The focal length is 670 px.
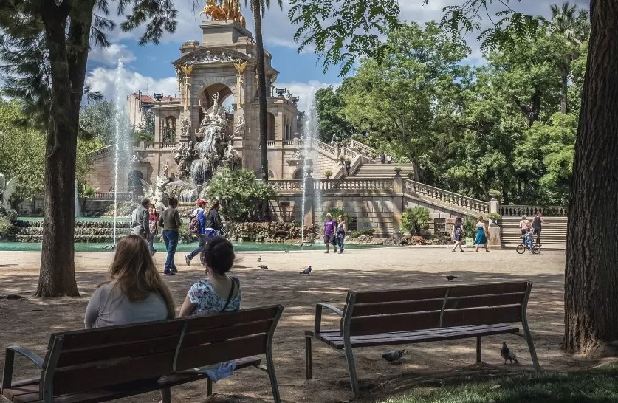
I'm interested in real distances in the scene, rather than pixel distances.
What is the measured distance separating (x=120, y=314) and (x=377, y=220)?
34.6 meters

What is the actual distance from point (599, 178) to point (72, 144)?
786 cm

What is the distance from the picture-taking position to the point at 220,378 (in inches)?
186

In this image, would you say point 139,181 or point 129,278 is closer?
point 129,278

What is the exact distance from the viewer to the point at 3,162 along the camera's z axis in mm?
47331

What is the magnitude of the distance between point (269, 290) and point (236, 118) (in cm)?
4549

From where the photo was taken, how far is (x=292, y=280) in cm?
1459

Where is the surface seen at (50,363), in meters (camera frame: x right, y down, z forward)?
(-1.40, 0.88, 3.56)

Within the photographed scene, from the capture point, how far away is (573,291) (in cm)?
700

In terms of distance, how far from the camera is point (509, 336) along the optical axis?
344 inches

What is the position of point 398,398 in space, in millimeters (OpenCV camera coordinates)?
(673, 1491, 5155)

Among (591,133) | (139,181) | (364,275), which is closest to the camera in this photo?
(591,133)

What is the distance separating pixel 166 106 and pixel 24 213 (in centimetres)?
1710

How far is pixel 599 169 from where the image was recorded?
6.81m

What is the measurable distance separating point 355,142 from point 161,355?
54.6m

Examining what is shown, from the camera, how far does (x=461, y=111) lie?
45007mm

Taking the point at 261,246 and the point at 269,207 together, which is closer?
the point at 261,246

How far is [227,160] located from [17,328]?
4112cm

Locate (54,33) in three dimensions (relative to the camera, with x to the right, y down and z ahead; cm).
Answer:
(-408, -270, 1051)

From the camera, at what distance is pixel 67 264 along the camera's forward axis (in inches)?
424

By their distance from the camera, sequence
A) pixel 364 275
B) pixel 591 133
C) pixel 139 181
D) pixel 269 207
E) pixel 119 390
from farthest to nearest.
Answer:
pixel 139 181, pixel 269 207, pixel 364 275, pixel 591 133, pixel 119 390

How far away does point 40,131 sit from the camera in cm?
1112

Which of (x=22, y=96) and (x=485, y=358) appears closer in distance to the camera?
(x=485, y=358)
